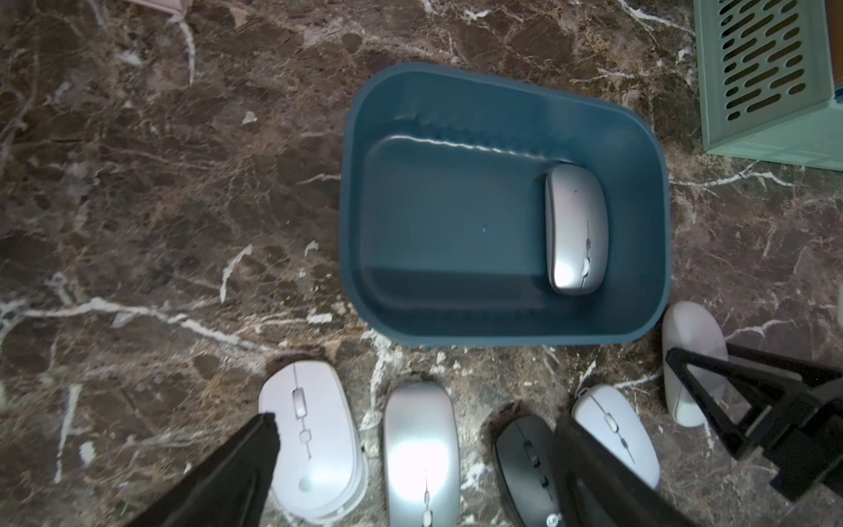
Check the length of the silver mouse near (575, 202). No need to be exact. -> About 4 inches.
